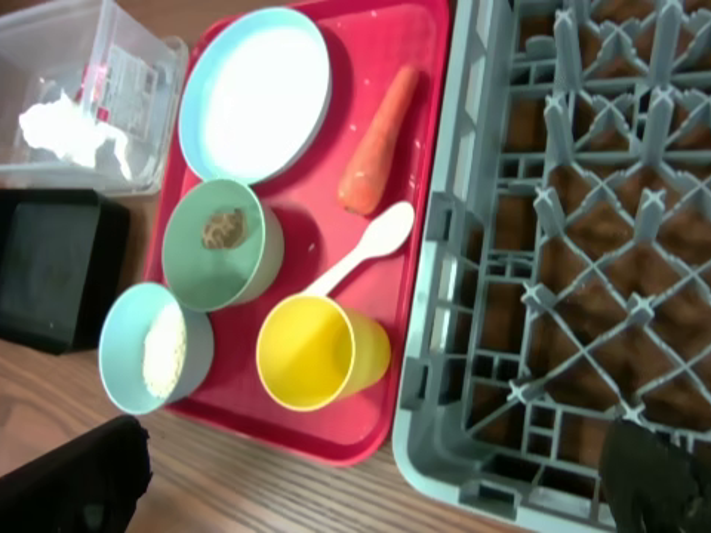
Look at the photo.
Q: What is the distance that the fingertips are from the yellow cup? Round it.
A: 28 cm
Q: What's the remaining forward stroke to the orange carrot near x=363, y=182? Round it.
A: 30 cm
